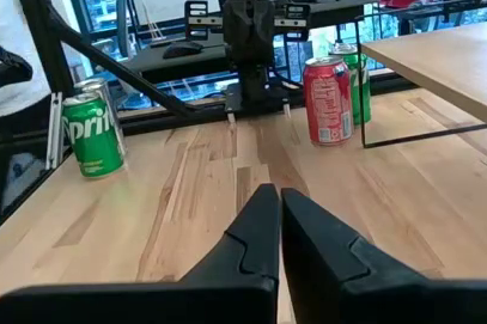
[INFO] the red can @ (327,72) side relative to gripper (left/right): right
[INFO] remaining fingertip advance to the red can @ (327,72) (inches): 16.9
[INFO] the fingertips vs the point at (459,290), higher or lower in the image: higher
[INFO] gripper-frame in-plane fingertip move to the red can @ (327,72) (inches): right 3.7, then down 2.1
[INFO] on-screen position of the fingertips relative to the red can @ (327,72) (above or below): below
